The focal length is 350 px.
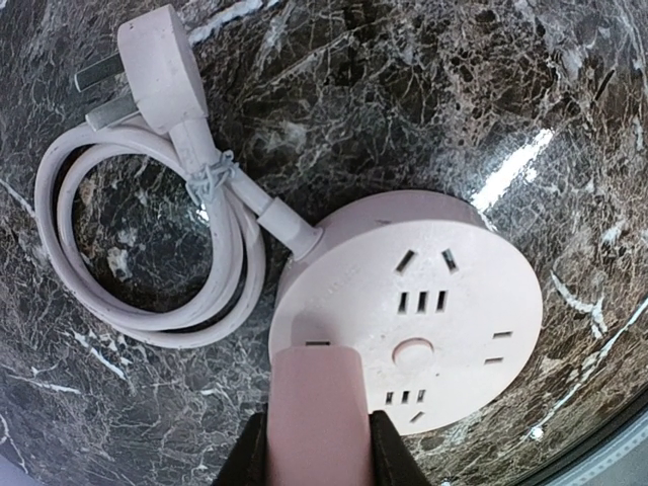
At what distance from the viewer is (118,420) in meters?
0.19

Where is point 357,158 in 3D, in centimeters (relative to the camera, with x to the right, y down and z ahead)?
(1.4, -2.9, 11.5)

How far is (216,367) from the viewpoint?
6.23 inches

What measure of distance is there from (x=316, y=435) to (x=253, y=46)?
0.373 ft

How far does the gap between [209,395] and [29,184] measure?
0.459ft

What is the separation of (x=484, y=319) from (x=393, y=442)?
55 mm

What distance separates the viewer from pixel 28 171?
0.389 feet

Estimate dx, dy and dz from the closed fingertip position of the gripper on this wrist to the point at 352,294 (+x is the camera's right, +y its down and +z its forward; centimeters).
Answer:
(0.9, -3.9, 1.1)

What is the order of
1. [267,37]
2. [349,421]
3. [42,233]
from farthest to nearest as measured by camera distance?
1. [42,233]
2. [267,37]
3. [349,421]

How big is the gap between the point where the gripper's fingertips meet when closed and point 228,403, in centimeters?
9.8

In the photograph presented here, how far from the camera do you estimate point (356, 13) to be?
0.09 m

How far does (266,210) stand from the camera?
0.11m

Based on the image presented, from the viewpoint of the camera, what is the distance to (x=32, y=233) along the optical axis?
5.19 inches

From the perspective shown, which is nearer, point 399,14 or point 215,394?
point 399,14

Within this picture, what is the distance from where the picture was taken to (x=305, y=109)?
10.8 cm

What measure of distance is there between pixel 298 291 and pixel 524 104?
10.3 cm

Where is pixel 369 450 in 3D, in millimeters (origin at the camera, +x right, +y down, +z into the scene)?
(13, 48, 71)

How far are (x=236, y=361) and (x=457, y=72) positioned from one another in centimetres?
15.2

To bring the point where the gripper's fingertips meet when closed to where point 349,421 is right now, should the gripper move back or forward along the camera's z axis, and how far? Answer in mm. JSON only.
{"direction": "back", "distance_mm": 17}

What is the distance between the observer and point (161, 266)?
13.6 centimetres

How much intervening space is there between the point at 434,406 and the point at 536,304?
57mm

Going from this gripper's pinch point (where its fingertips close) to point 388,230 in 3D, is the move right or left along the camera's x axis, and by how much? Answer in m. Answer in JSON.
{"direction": "right", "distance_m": 0.018}

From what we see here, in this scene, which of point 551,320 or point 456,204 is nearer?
point 456,204

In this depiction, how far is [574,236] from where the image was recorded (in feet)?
0.40

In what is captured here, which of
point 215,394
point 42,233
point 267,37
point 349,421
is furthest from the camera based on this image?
point 215,394

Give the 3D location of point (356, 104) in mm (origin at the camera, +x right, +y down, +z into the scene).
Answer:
(14, -45, 107)

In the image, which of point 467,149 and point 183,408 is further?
point 183,408
